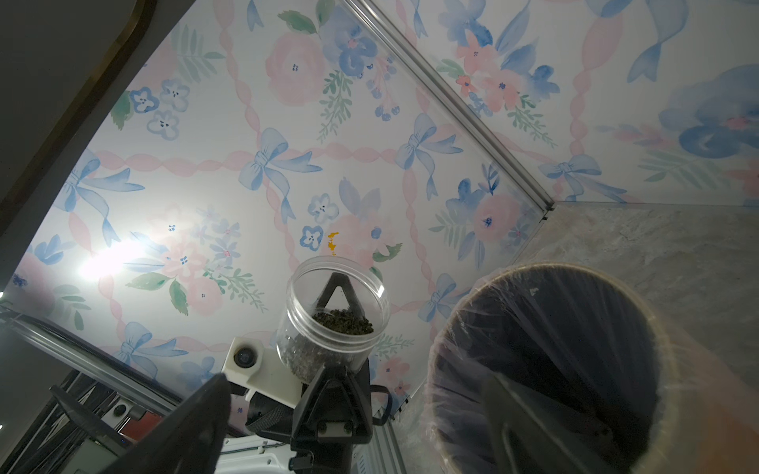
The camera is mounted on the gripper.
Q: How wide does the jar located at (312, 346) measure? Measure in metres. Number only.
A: 0.075
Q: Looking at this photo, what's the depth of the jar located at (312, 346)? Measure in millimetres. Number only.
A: 191
